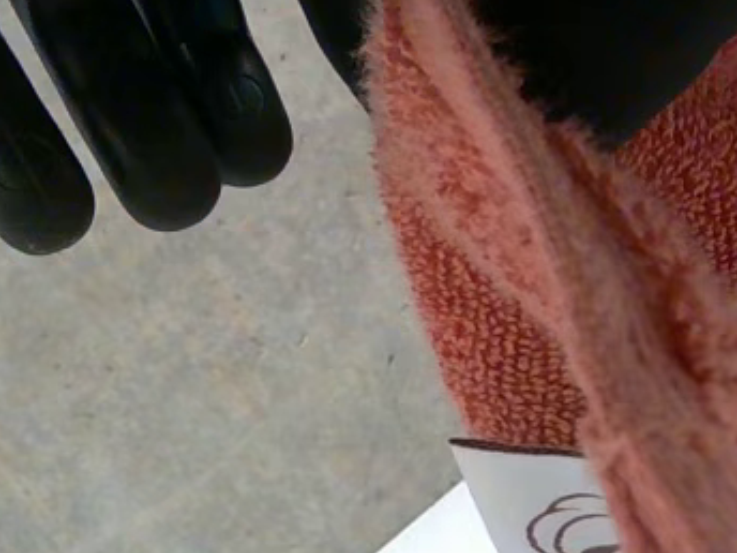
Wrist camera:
[request] What is the distance between the camera and the point at (202, 266)? Answer in centimetres.
[reply] Approximately 58.4cm
[request] What's the range from the camera to the point at (324, 286)? Answer in centimetres.
[reply] Approximately 60.1cm
[request] The point at (86, 446) — depth? Answer in centimetres.
[reply] Approximately 57.0cm
[request] How far into the scene is the point at (153, 374), counting from the camera? Answer in centimetres.
[reply] Approximately 57.8cm
[request] I need the actual distance from the point at (202, 266) to the point at (86, 446), not the on-screen one. Answer in centimetres.
[reply] Approximately 14.9cm
[request] Quick one: depth of the point at (309, 41)? Answer in centimetres.
[reply] Approximately 59.7cm
